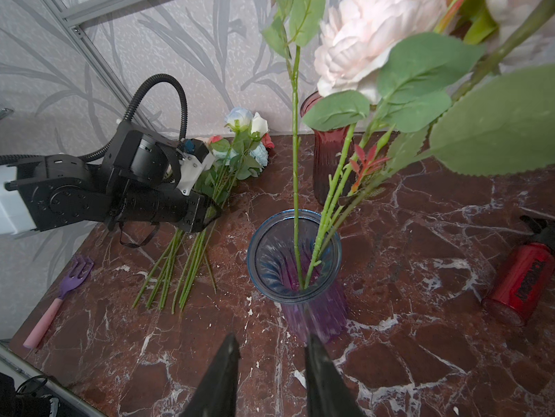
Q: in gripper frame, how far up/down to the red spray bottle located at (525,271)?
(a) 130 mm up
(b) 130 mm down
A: (b) 130 mm down
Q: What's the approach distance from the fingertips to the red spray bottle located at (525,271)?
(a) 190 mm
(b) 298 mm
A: (a) 190 mm
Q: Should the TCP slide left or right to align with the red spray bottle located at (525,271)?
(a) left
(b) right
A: (b) right
